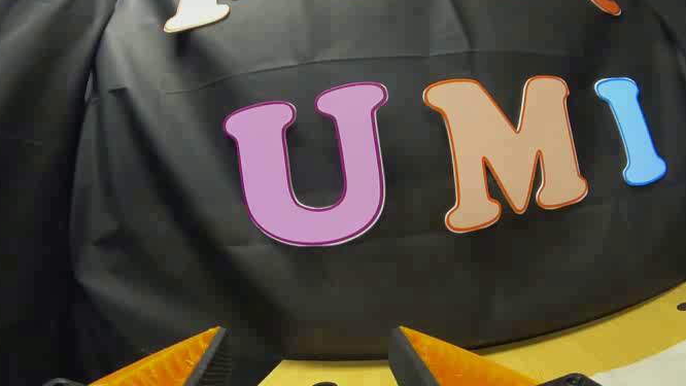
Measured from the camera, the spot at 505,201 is 0.596 meters away.
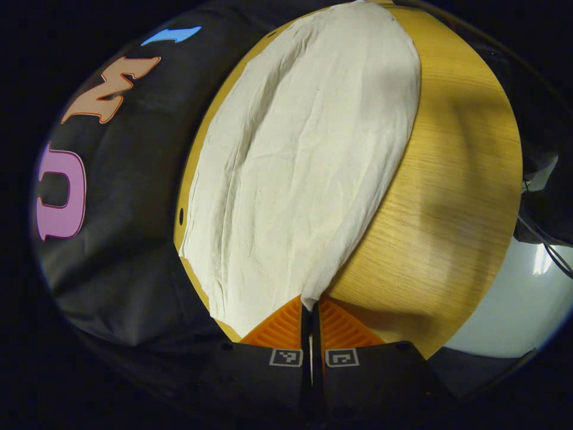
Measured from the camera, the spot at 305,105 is 0.163 meters away.
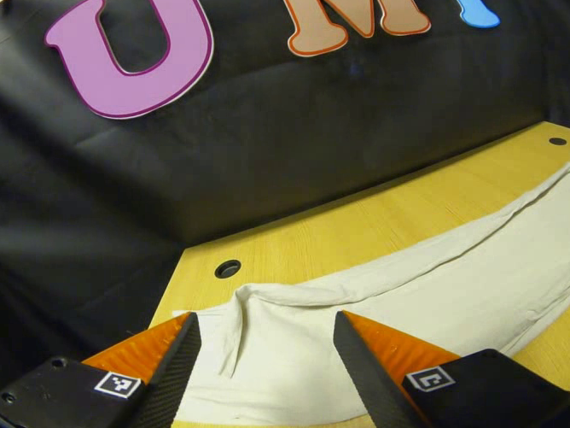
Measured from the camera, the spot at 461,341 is 0.199 meters away.
